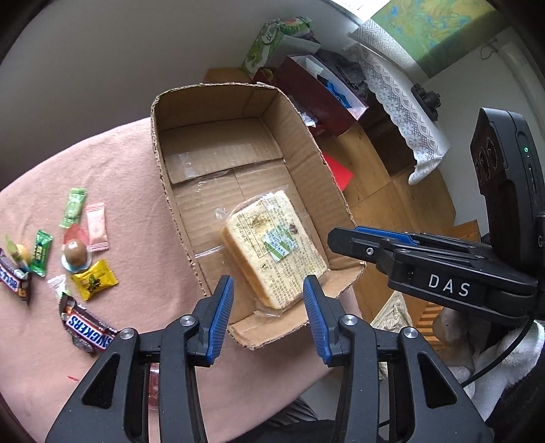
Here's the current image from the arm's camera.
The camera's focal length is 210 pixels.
How far into the scene is the open cardboard box at column 164, row 177, counting from the camera? Tell me briefly.
=> Close to 151 millimetres.
What's the depth to the pink-covered table at column 112, row 191? Tell me briefly.
=> Looks like 179 millimetres.
Identify whichever of the yellow candy at column 94, row 279 and the surface at column 157, row 213 lies farther from the camera. Tell me briefly.
=> That would be the surface at column 157, row 213.
